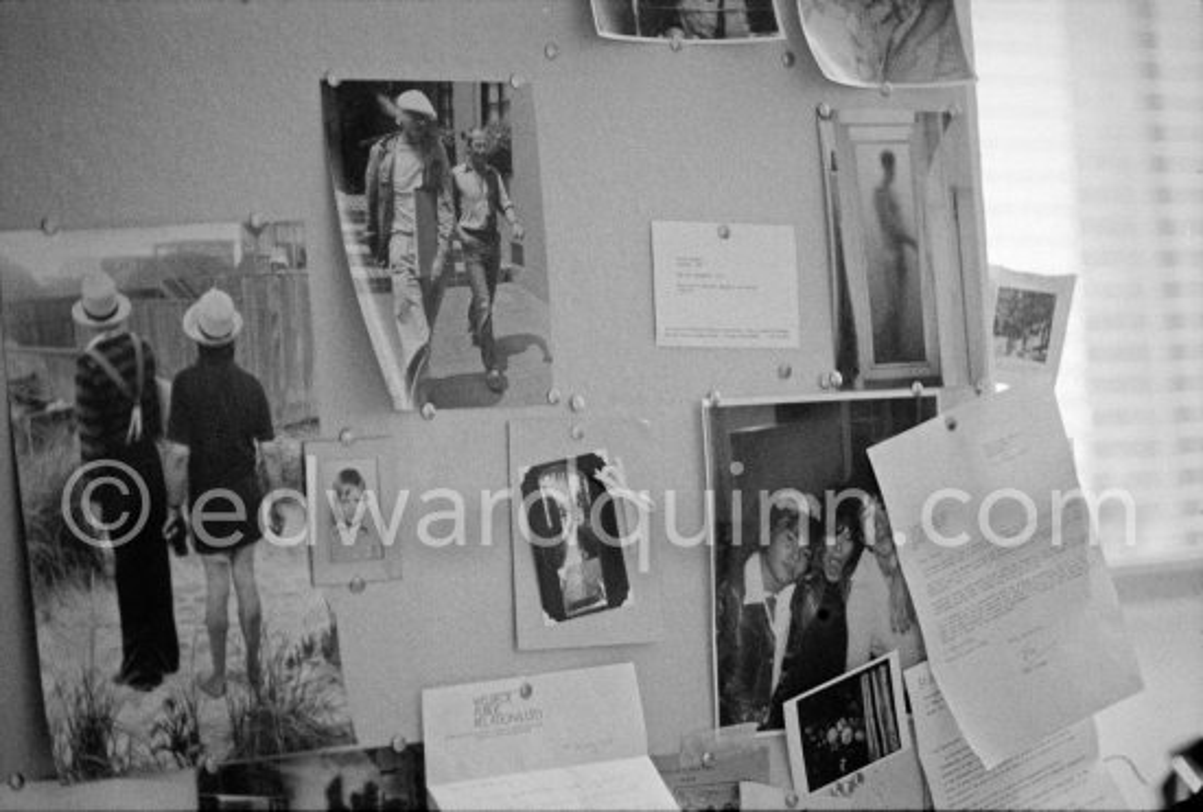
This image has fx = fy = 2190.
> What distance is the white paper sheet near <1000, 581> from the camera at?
1.92m
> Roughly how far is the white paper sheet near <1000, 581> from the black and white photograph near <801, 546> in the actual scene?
0.19m
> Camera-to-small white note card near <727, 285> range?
1.86m
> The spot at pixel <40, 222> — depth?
1.71m
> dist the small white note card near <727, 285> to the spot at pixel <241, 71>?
0.44m
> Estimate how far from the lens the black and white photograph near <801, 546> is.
1.87m
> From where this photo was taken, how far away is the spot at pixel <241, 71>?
1.75m
